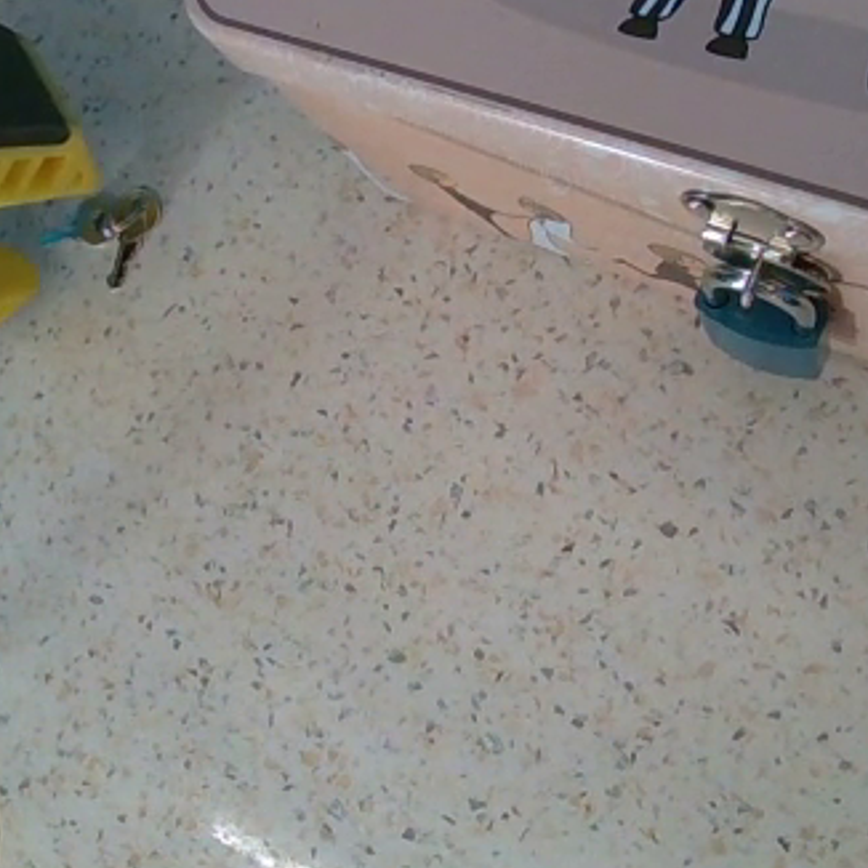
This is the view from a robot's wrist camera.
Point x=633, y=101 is eighty-five millimetres above the table.
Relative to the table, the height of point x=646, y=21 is eighty-five millimetres.
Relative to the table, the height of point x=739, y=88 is eighty-five millimetres.
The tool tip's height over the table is one hundred forty-two millimetres.
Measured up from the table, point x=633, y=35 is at eighty-five millimetres.
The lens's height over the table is two hundred thirty-four millimetres.
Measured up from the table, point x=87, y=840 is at zero millimetres.
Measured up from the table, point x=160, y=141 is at zero millimetres.
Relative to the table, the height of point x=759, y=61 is eighty-five millimetres.
